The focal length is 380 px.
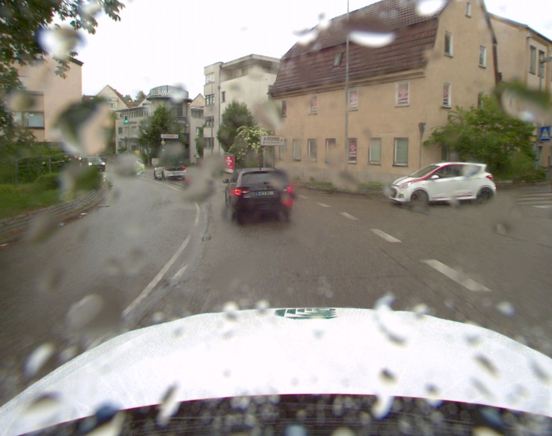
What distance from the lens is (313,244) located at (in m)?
7.47

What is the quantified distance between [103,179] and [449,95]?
63.7 feet

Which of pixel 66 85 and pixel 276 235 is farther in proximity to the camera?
pixel 66 85

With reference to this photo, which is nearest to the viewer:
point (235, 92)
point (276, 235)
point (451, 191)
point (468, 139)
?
point (276, 235)

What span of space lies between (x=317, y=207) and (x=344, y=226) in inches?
142

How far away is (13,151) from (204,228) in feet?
26.7

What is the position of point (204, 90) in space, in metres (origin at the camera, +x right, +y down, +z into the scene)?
(-9.85, -17.77, 51.80)

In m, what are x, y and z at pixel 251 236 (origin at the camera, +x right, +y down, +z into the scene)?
(-0.51, 0.37, 8.66)

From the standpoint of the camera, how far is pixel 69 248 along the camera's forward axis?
8059 millimetres

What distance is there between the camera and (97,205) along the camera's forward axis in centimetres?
1644

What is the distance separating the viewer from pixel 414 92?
18.4 metres

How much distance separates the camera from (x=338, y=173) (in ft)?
77.1

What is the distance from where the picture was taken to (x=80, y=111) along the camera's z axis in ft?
103

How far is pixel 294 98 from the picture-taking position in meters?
26.2

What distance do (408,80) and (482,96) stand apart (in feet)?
15.6

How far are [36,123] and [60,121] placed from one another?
6.17 feet

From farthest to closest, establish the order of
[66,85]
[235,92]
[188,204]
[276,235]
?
[235,92]
[66,85]
[188,204]
[276,235]

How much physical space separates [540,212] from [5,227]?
1412 cm

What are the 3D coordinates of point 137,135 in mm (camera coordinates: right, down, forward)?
(-25080, -14948, 68995)

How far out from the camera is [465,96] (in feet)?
66.0

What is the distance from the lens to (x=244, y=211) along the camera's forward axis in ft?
32.2

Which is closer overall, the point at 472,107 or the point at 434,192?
the point at 434,192

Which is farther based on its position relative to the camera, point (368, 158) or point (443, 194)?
point (368, 158)
